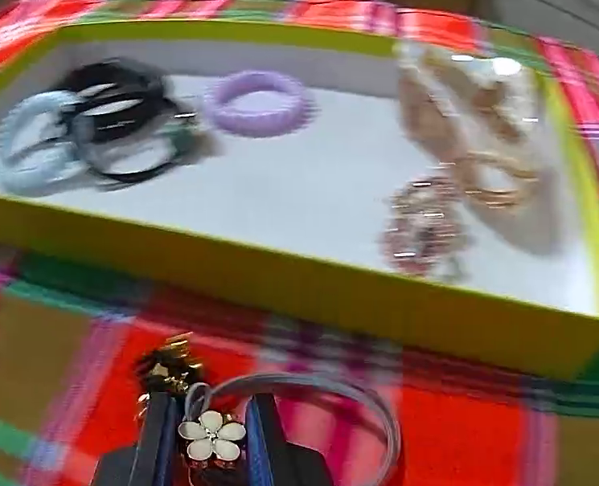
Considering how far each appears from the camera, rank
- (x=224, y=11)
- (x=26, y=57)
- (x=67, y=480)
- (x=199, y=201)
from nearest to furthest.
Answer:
(x=67, y=480) < (x=199, y=201) < (x=26, y=57) < (x=224, y=11)

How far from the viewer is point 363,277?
13.0 cm

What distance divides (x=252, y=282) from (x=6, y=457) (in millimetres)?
91

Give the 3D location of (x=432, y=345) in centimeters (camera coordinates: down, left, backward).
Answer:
(3.0, -4.1, -14.4)

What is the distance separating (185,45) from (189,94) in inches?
1.32

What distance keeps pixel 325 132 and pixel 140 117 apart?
8.6cm

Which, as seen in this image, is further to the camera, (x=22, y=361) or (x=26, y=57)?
(x=26, y=57)

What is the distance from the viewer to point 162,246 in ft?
0.47

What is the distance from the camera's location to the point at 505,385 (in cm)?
13.9

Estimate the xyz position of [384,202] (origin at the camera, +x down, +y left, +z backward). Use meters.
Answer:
(-0.016, -0.033, -0.191)

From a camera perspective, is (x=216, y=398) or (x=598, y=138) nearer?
(x=216, y=398)

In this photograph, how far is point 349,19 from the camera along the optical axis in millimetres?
310

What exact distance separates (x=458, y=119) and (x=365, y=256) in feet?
0.21

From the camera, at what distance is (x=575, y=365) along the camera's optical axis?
5.22 inches

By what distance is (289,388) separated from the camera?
13.8 centimetres

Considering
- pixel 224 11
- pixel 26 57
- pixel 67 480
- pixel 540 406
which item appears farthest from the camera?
pixel 224 11

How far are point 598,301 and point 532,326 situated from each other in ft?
0.10

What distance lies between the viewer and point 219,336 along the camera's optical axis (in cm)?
14.8

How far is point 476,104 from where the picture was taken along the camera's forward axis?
7.95 inches

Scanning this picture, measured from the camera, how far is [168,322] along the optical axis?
0.494 feet

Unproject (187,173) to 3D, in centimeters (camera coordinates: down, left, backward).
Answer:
(-2.9, 4.5, -19.9)

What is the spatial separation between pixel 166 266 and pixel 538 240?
141 mm

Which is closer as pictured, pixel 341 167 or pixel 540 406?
pixel 540 406
